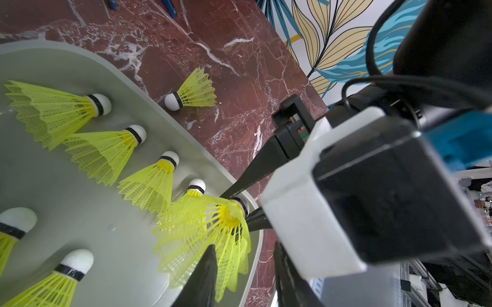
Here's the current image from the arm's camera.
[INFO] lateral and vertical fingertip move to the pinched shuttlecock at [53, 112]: 192 mm to the left, then 44 mm up
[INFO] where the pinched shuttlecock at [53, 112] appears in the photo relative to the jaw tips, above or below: above
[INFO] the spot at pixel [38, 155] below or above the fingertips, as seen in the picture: above
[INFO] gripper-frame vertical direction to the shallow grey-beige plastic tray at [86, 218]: down
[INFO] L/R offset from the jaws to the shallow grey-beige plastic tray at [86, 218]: 187 mm to the left
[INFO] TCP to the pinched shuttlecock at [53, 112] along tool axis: 108 mm
